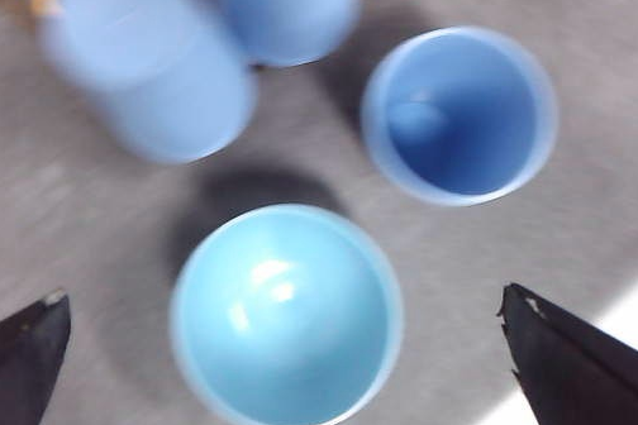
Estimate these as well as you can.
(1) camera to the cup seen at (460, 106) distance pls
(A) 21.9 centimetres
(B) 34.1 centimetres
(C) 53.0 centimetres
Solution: B
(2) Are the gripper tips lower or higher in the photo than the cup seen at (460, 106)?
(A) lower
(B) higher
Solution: A
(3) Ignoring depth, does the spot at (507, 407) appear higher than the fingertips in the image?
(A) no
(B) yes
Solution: A
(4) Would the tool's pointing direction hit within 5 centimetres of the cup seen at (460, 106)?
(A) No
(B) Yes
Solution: A
